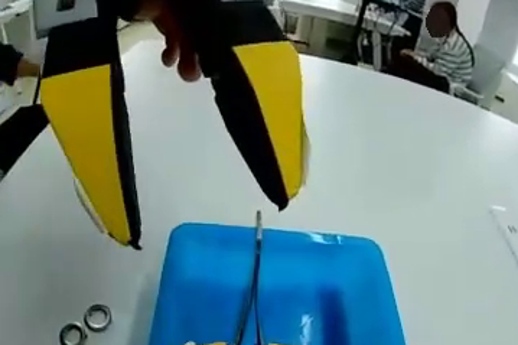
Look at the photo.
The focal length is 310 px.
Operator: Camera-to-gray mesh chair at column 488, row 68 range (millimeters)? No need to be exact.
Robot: 1540
